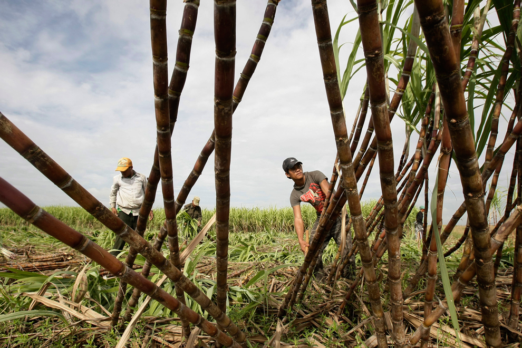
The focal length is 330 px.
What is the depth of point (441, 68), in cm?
118.7
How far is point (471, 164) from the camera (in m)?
1.298
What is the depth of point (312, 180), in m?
4.086
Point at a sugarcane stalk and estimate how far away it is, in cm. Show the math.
Location: (346, 161)
Endpoints: (317, 0), (380, 345)
Size in pixels = √((380 − 317)² + (345 − 0)²) = 351 px
Actual size ≈ 151.9 cm
Depth = focal length × actual size ÷ size in pixels = 330 × 151.9 ÷ 351 = 142.8 cm
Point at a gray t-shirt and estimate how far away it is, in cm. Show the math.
Location: (309, 191)
Endpoints: (298, 205), (318, 171)
Size in pixels = √((318 − 298)² + (205 − 171)²) = 39 px
Actual size ≈ 48.6 cm
Depth = focal length × actual size ÷ size in pixels = 330 × 48.6 ÷ 39 = 411.2 cm
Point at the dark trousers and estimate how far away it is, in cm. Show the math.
Location: (337, 239)
Endpoints: (318, 217), (346, 277)
Size in pixels = √((346 − 318)² + (277 − 217)²) = 66 px
Actual size ≈ 78.4 cm
Depth = focal length × actual size ÷ size in pixels = 330 × 78.4 ÷ 66 = 392.0 cm
